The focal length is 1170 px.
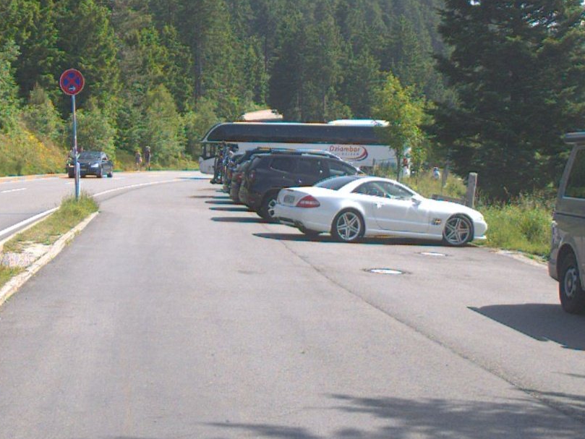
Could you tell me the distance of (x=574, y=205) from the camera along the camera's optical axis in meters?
13.9

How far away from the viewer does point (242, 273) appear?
1613 cm

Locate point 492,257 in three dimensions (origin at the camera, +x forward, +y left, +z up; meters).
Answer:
(22.05, -3.63, -0.64)

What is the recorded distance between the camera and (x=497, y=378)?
8600 millimetres

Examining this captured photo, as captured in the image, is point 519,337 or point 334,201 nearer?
point 519,337

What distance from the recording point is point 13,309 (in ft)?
37.2

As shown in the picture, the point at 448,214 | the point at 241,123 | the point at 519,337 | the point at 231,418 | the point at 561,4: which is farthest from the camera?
the point at 241,123

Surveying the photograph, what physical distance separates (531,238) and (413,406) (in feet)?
62.2

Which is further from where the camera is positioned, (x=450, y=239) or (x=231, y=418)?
(x=450, y=239)

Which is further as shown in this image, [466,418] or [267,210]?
[267,210]

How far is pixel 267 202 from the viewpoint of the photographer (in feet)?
91.6

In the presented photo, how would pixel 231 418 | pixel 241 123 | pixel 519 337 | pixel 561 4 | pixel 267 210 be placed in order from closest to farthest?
pixel 231 418 < pixel 519 337 < pixel 267 210 < pixel 561 4 < pixel 241 123

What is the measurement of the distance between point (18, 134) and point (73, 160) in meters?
4.30

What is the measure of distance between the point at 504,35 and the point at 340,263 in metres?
21.2

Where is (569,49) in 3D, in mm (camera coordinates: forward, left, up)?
(36364, -8366, 4940)

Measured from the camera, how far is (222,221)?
27.1 meters

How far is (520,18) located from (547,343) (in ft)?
90.2

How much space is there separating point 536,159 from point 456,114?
2.93m

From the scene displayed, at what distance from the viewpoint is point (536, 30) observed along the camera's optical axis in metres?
37.0

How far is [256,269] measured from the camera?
658 inches

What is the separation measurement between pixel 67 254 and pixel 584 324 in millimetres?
8447

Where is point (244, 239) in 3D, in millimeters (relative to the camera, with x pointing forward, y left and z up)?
(22312, 918, -360)

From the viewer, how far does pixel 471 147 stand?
38538mm
